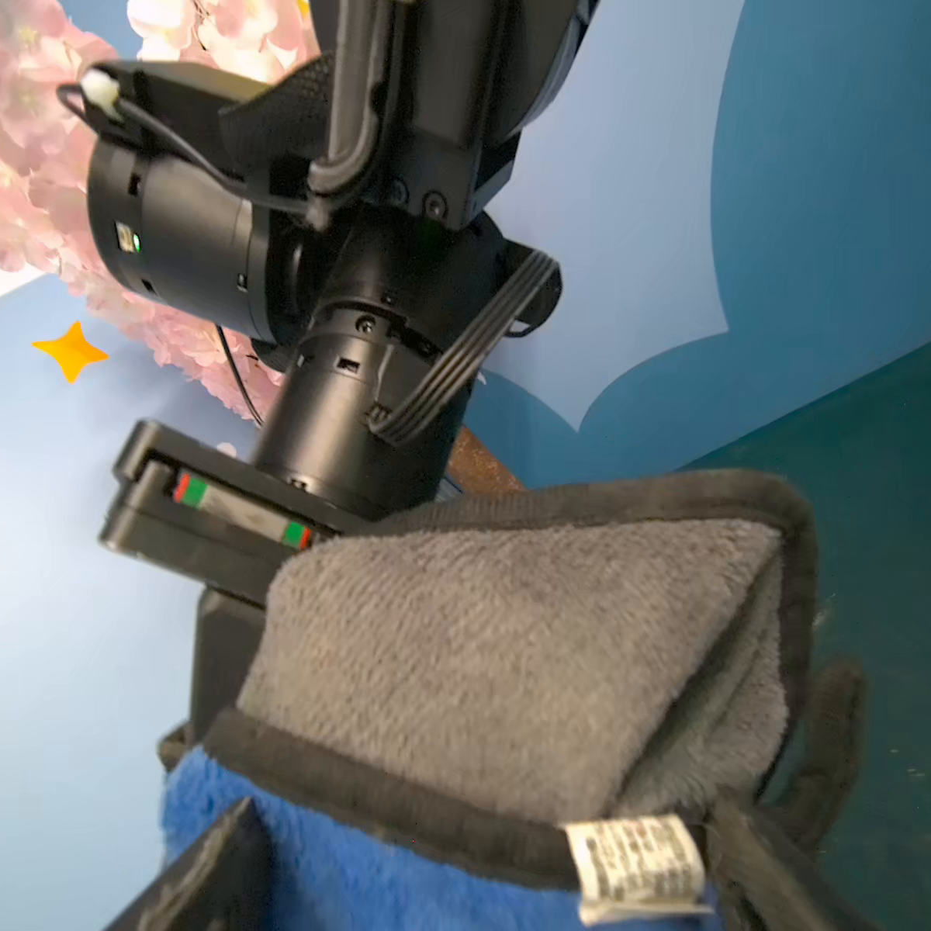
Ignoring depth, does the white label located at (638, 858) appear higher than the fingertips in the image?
No.

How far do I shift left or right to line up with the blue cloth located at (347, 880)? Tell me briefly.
Measured left/right from the fingertips, the blue cloth located at (347, 880) sits 0.020 m left.

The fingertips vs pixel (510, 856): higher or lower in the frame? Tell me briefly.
The fingertips are higher in the frame.

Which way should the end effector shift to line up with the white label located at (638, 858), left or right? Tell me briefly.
To line up with the white label located at (638, 858), the gripper must shift right.

